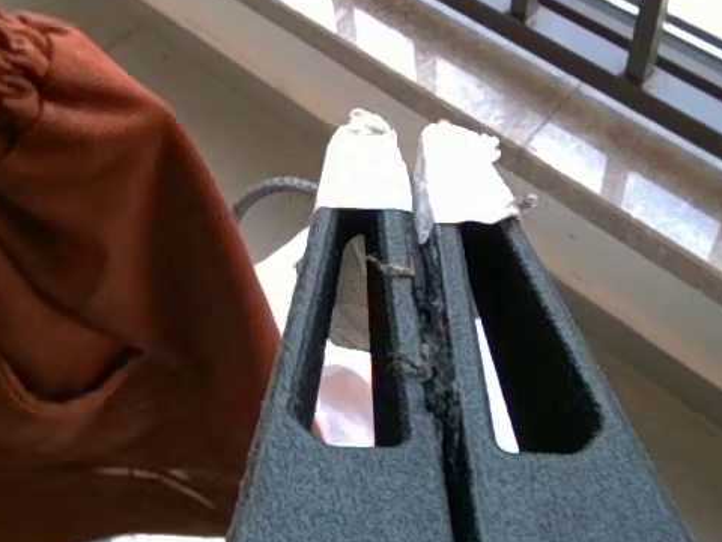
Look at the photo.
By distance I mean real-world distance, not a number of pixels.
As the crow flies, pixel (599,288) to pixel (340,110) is 36 cm.
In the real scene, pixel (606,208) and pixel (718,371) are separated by 21 cm, point to point.
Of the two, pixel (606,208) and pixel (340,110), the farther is pixel (340,110).
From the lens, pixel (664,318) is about 95 cm away.
